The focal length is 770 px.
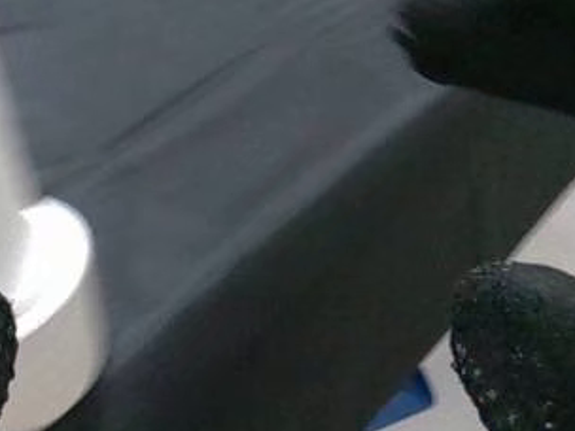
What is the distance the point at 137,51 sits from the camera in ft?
1.29

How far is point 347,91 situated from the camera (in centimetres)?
34.6

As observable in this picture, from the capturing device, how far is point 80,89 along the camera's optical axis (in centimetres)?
36.9

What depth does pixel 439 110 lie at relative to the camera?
33.4cm

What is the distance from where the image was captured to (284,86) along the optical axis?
355 mm

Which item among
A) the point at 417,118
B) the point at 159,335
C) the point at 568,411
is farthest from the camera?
the point at 417,118

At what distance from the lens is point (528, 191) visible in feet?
1.31

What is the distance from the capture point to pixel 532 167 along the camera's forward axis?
39.5 cm

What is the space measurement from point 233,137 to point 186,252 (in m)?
0.07

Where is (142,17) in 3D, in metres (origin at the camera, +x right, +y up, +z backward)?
(-0.082, 0.111, -0.426)

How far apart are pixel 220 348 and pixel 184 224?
5.2 cm

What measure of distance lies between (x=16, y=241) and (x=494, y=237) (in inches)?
9.99

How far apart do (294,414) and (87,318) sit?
10.9 cm

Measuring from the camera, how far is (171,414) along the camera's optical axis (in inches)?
9.65

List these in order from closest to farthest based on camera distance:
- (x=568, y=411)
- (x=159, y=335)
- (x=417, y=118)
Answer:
(x=568, y=411), (x=159, y=335), (x=417, y=118)

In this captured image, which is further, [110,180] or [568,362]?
[110,180]

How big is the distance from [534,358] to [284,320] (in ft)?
0.64

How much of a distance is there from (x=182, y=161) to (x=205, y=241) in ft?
0.17

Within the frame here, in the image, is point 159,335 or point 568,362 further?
point 159,335

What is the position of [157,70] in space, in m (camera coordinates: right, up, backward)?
(-0.064, 0.071, -0.375)

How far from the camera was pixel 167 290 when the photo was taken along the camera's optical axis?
0.852 feet

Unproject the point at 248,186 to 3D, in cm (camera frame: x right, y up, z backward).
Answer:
(-1.6, 1.1, -30.0)
